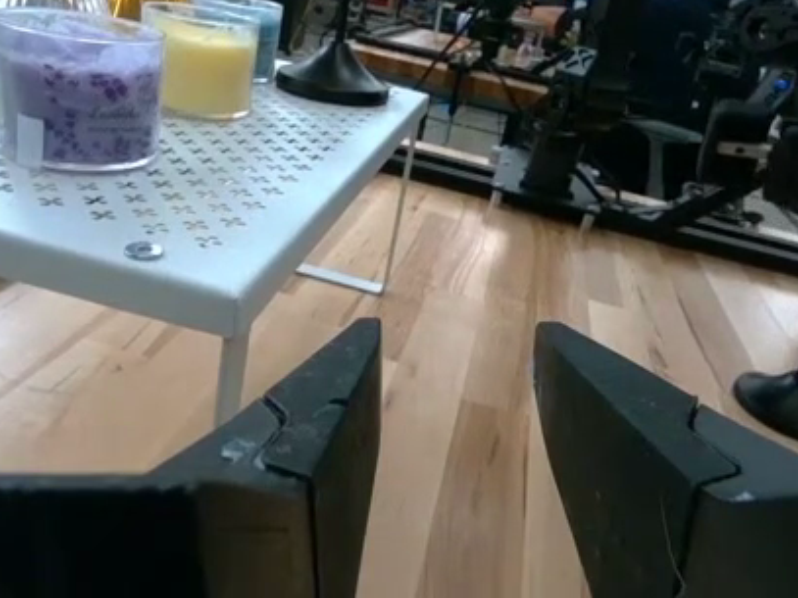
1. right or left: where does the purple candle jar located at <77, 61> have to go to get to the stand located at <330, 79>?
Right
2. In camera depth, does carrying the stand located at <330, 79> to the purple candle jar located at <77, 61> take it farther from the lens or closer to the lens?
Closer
